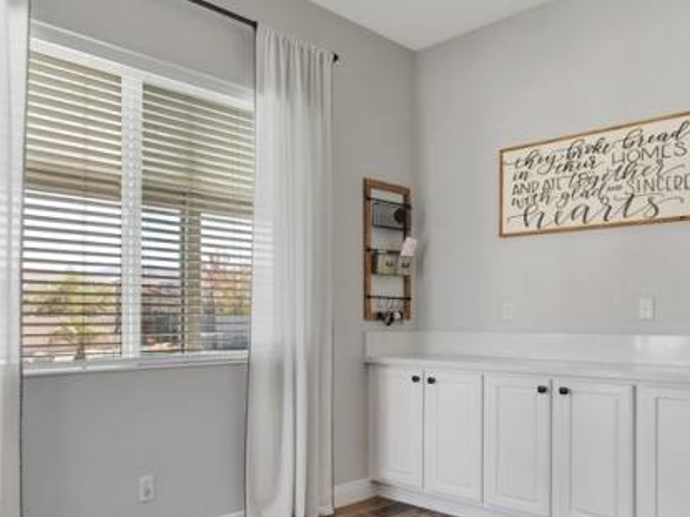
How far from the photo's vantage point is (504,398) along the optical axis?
3372 millimetres

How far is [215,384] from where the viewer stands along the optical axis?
3.27 metres

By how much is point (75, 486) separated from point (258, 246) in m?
1.43

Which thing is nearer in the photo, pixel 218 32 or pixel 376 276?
pixel 218 32

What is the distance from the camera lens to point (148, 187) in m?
3.10

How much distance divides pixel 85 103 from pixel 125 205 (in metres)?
0.47

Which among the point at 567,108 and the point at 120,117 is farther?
the point at 567,108

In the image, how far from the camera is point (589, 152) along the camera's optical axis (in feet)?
12.1

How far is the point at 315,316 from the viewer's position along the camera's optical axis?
3.65 meters

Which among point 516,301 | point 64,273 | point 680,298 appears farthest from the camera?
point 516,301

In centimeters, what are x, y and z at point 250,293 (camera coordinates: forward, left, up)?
(344, 50, -19)

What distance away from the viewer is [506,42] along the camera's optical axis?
13.6 ft

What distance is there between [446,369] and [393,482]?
2.72 feet

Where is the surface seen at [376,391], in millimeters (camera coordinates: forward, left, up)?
(4021, -194, -833)

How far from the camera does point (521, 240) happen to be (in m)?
3.97

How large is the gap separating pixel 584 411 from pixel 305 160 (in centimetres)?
194

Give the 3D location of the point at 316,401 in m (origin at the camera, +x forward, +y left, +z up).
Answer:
(3.59, 0.16, -0.80)

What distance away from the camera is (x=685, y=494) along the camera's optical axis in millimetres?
2753

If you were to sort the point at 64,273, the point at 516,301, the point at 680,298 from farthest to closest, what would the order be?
the point at 516,301 → the point at 680,298 → the point at 64,273

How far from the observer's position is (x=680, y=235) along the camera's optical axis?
335 cm

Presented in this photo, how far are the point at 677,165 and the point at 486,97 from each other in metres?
1.27

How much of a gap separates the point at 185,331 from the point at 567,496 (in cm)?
203

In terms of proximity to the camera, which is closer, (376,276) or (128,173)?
(128,173)
